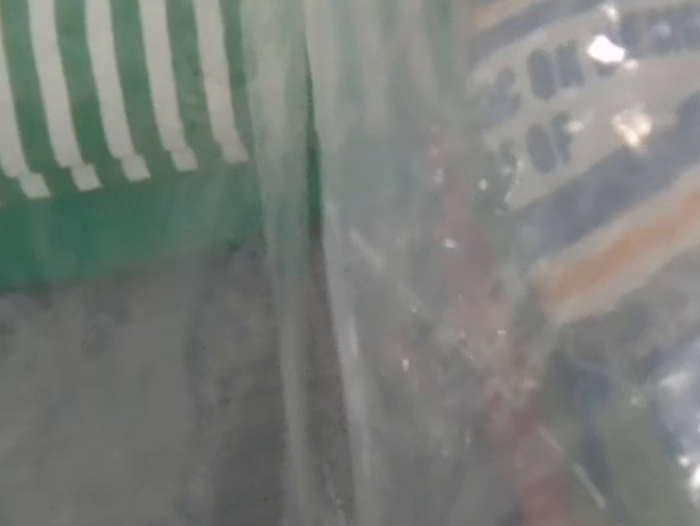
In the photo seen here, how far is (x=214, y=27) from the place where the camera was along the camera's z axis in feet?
0.45

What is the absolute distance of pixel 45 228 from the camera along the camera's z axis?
0.14 m

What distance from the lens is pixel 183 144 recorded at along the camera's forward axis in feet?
0.45

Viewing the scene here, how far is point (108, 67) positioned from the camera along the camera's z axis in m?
0.14

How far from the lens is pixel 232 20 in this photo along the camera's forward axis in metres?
0.14

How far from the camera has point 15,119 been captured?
0.14 m
